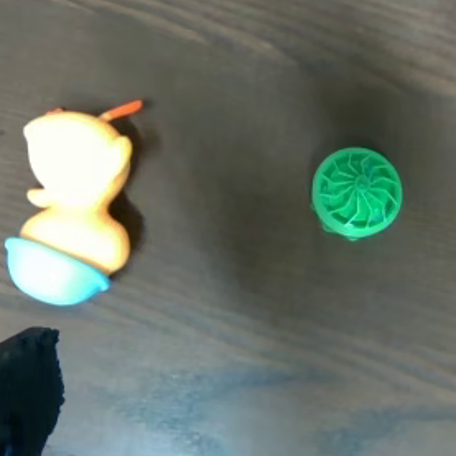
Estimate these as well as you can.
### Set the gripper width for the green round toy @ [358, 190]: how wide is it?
Probably around 5.0 cm.

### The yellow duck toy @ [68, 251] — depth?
Close to 26.2 cm.

